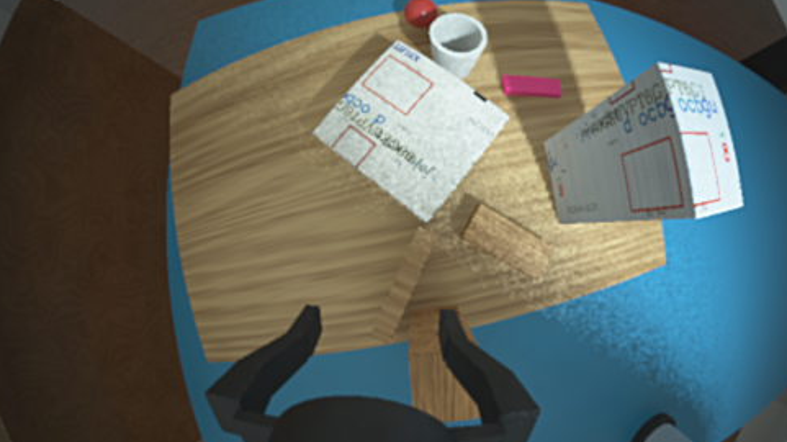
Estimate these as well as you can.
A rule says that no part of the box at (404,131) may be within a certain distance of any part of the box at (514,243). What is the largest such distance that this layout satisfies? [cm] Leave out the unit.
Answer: 3
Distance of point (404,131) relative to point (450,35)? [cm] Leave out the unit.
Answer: 13
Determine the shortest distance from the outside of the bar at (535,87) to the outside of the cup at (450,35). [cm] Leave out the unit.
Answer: 3
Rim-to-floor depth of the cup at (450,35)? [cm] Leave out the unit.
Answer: 5
